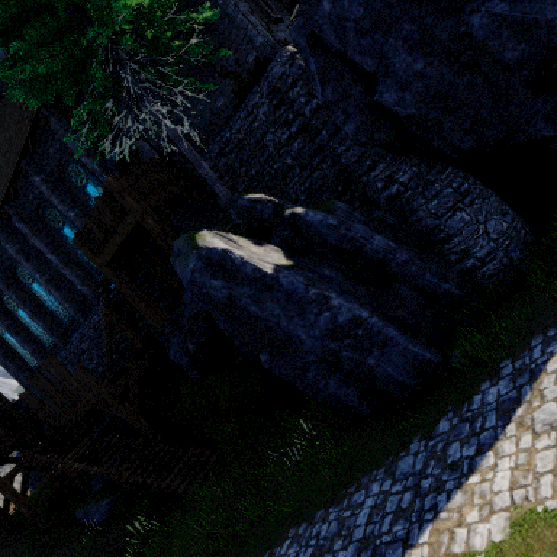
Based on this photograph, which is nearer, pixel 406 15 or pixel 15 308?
pixel 406 15

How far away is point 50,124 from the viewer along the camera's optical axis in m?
17.1

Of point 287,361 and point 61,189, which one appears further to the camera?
point 61,189

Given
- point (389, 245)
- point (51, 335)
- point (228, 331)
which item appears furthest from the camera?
point (51, 335)

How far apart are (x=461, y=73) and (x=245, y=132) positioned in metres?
6.59

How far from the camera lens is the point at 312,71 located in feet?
34.4

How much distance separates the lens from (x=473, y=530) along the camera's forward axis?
20.7ft

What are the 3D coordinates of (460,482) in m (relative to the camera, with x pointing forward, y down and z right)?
(7.19, 3.15, 2.83)

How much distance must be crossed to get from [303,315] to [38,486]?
76.6ft

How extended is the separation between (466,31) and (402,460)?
27.3 ft

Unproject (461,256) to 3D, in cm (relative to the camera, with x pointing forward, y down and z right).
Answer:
(1128, -56, 449)

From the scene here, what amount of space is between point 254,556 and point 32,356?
21.1 metres

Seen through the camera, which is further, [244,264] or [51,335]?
[51,335]

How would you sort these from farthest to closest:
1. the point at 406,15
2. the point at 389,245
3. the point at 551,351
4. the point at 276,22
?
the point at 276,22
the point at 389,245
the point at 406,15
the point at 551,351

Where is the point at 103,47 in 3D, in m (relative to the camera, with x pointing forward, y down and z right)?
(10.98, -5.47, -4.12)

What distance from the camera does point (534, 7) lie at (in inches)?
337

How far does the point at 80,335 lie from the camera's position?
75.7 ft

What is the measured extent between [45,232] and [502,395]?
19955 millimetres

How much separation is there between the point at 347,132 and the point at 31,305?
2038 centimetres

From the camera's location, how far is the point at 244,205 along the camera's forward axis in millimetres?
11830

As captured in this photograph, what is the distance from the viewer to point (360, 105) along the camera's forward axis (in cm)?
1054

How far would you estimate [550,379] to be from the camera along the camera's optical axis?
7.28m

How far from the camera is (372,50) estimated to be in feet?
30.9
